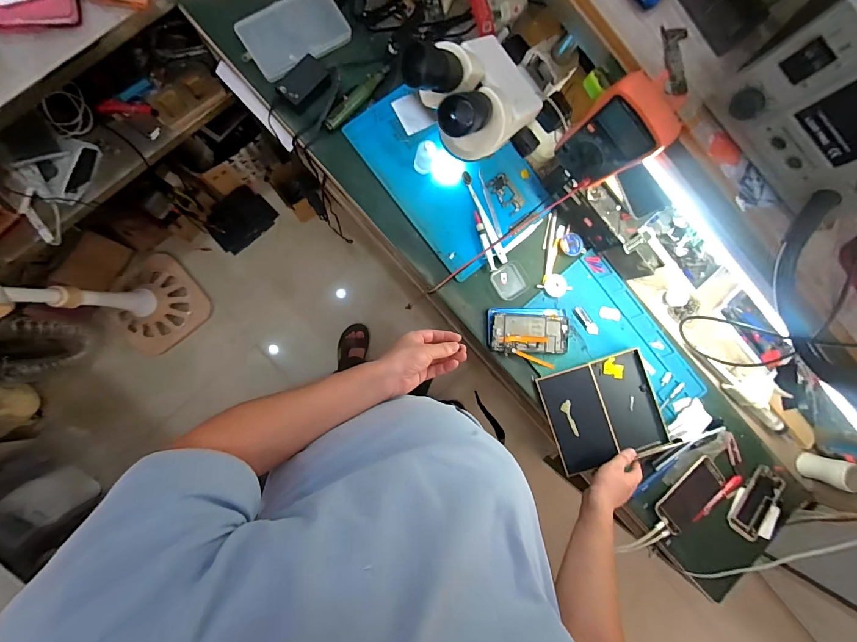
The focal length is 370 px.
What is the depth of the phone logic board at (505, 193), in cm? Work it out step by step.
Edges: (493, 177), (518, 211)
True size ≈ 8.2 cm
Size in pixels = √((518 − 493)² + (211 − 177)²) = 42 px
Depth = focal length × true size / size in pixels = 370 × 8.2 / 42 = 72.2 cm
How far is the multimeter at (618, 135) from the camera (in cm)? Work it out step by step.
Edges: (566, 171), (668, 94)
True size ≈ 17.0 cm
Size in pixels = √((668 − 566)² + (171 − 94)²) = 128 px
Depth = focal length × true size / size in pixels = 370 × 17.0 / 128 = 49.1 cm
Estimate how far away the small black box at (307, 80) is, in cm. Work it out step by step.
Edges: (284, 102), (325, 65)
True size ≈ 9.5 cm
Size in pixels = √((325 − 284)² + (102 − 65)²) = 55 px
Depth = focal length × true size / size in pixels = 370 × 9.5 / 55 = 63.9 cm
